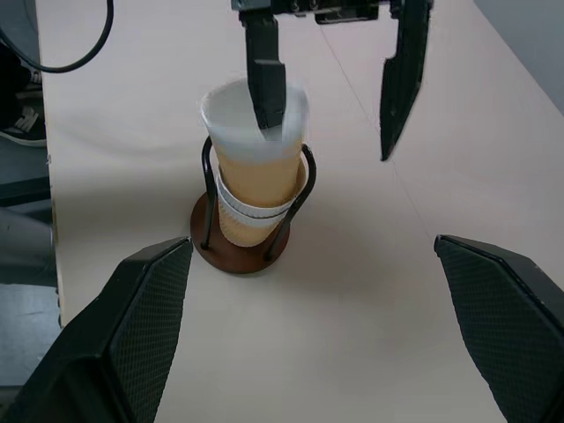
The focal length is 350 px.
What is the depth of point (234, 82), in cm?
22.4
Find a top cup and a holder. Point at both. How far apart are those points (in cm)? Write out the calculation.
Top cup: pixel (259, 160), depth ≈ 22.8 cm
Holder: pixel (232, 259), depth ≈ 34.4 cm
Offset in the image plane ≈ 8.7 cm
Depth offset = 34.4 - 22.8 = 11.6 cm
Straight-line distance = sqrt(offset in the image plane^2 + depth offset^2) = sqrt(8.7^2 + 11.6^2) = 14.5 cm
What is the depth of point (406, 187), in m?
0.444
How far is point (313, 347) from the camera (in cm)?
33.1
